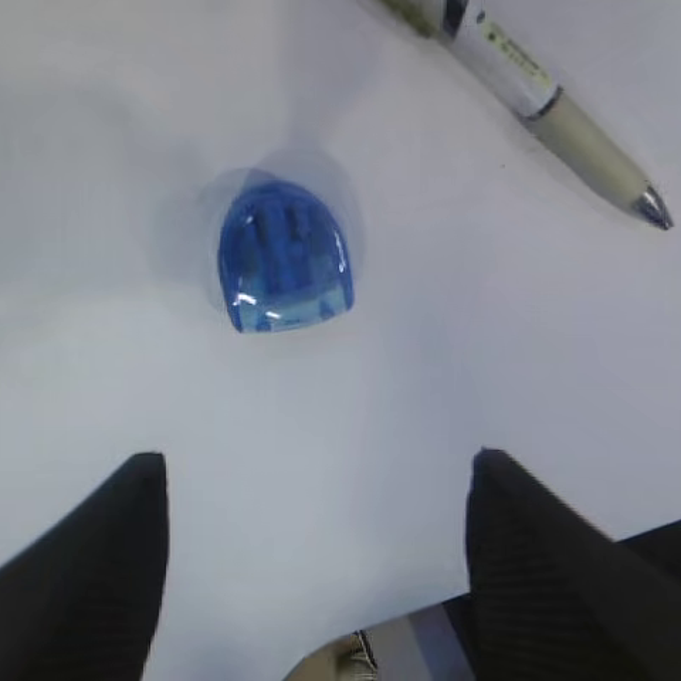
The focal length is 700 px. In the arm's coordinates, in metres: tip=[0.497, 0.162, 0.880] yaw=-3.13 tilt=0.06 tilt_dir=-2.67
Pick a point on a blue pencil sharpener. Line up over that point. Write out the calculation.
Blue pencil sharpener: pixel (284, 256)
Where the gripper would land: (301, 334)
Offset right in the picture ≈ -0.005 m
Offset up in the picture ≈ 0.024 m
Picture right, in the arm's axes = (cos(yaw), sin(yaw)) = (cos(-3.13), sin(-3.13)) = (-1.000, -0.012)
Picture up, in the arm's axes = (-sin(yaw), cos(yaw)) = (0.012, -1.000)
Move = offset right · picture right + offset up · picture up = -0.005 · (-1.000, -0.012) + 0.024 · (0.012, -1.000) = (0.005, -0.024) m
New position = tip + move = (0.497, 0.162) + (0.005, -0.024) = (0.502, 0.138) m
Length of the move = √(0.005² + (-0.024)²) = 0.025 m
Already lined up (within 0.02 m)? 0.025 ≥ 0.02, so no
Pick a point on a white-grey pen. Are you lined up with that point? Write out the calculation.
White-grey pen: pixel (461, 24)
Where the gripper would land: (301, 334)
Offset right in the picture ≈ 0.041 m
Offset up in the picture ≈ 0.082 m
Picture right, in the arm's axes = (cos(yaw), sin(yaw)) = (cos(-3.13), sin(-3.13)) = (-1.000, -0.012)
Picture up, in the arm's axes = (-sin(yaw), cos(yaw)) = (0.012, -1.000)
Move = offset right · picture right + offset up · picture up = 0.041 · (-1.000, -0.012) + 0.082 · (0.012, -1.000) = (-0.040, -0.082) m
New position = tip + move = (0.497, 0.162) + (-0.040, -0.082) = (0.457, 0.080) m
Length of the move = √((-0.040)² + (-0.082)²) = 0.091 m
Lined up (within 0.02 m)? 0.091 ≥ 0.02, so no
